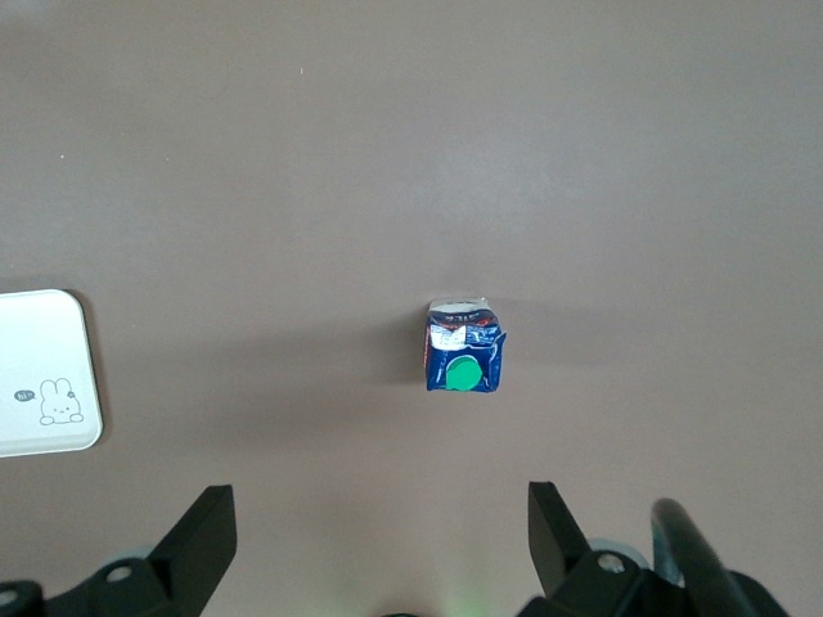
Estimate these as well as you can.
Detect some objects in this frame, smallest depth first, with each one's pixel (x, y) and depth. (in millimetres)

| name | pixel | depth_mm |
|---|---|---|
| small blue box | [464, 342] | 458 |
| white plastic case | [49, 402] | 669 |

